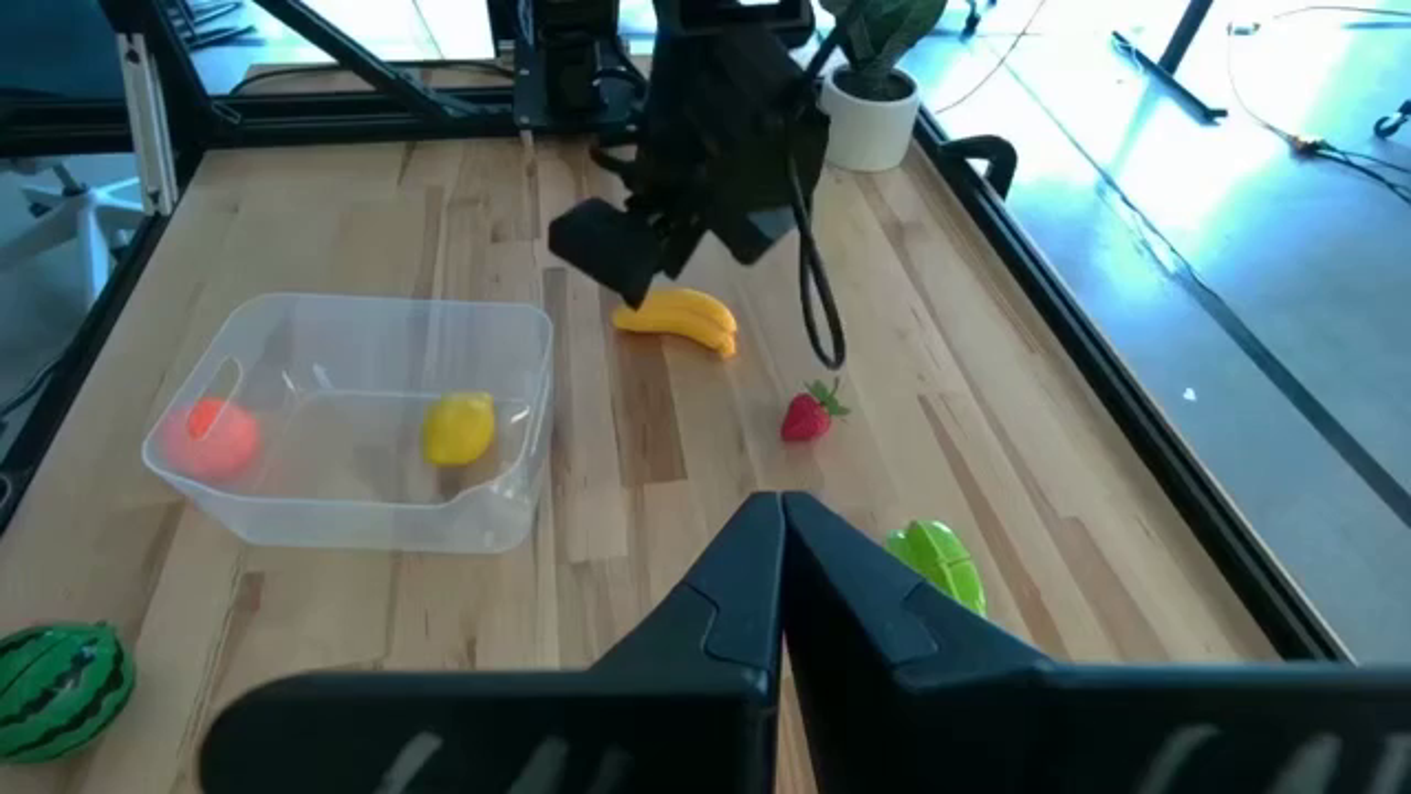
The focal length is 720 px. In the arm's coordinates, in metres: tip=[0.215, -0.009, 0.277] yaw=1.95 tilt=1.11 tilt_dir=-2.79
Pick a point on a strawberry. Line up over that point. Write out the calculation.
Strawberry: at (816, 406)
Going straight down, the gripper lands: below the picture
Error right in the picture ~ 0.071 m
Error up in the picture ~ 0.267 m
Picture right, in the arm's axes = (cos(yaw), sin(yaw)) = (cos(1.95), sin(1.95)) = (-0.370, 0.929)
Picture up, in the arm's axes = (-sin(yaw), cos(yaw)) = (-0.929, -0.370)
Move = error right * picture right + error up * picture up = 0.071 * (-0.370, 0.929) + 0.267 * (-0.929, -0.370) = (-0.274, -0.033) m
Target = tip + move = (0.215, -0.009) + (-0.274, -0.033) = (-0.059, -0.042) m
Distance to move = sqrt((-0.274)**2 + (-0.033)**2) = 0.276 m
Lined up before moving (within 0.02 m)? 0.276 >= 0.02, so no
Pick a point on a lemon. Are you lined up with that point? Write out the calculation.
Lemon: at (457, 426)
Going straight down, the gripper lands: below the picture
Error right in the picture ~ -0.160 m
Error up in the picture ~ 0.233 m
Picture right, in the arm's axes = (cos(yaw), sin(yaw)) = (cos(1.95), sin(1.95)) = (-0.370, 0.929)
Picture up, in the arm's axes = (-sin(yaw), cos(yaw)) = (-0.929, -0.370)
Move = error right * picture right + error up * picture up = -0.160 * (-0.370, 0.929) + 0.233 * (-0.929, -0.370) = (-0.157, -0.235) m
Target = tip + move = (0.215, -0.009) + (-0.157, -0.235) = (0.058, -0.244) m
Distance to move = sqrt((-0.157)**2 + (-0.235)**2) = 0.283 m
Lined up (within 0.02 m)? 0.283 >= 0.02, so no
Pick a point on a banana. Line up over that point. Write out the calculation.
Banana: at (684, 323)
Going straight down, the gripper lands: below the picture
Error right in the picture ~ -0.020 m
Error up in the picture ~ 0.346 m
Picture right, in the arm's axes = (cos(yaw), sin(yaw)) = (cos(1.95), sin(1.95)) = (-0.370, 0.929)
Picture up, in the arm's axes = (-sin(yaw), cos(yaw)) = (-0.929, -0.370)
Move = error right * picture right + error up * picture up = -0.020 * (-0.370, 0.929) + 0.346 * (-0.929, -0.370) = (-0.314, -0.147) m
Target = tip + move = (0.215, -0.009) + (-0.314, -0.147) = (-0.099, -0.156) m
Distance to move = sqrt((-0.314)**2 + (-0.147)**2) = 0.347 m
Lined up before moving (within 0.02 m)? 0.347 >= 0.02, so no
